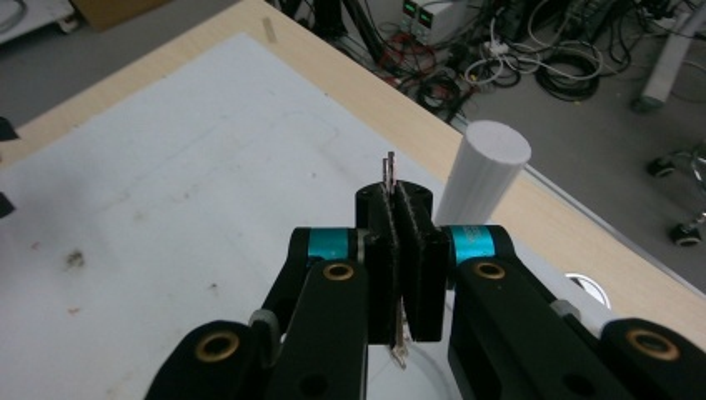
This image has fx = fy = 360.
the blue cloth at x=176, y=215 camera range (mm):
Not in this picture
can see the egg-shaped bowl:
No
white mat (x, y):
x=167, y=192
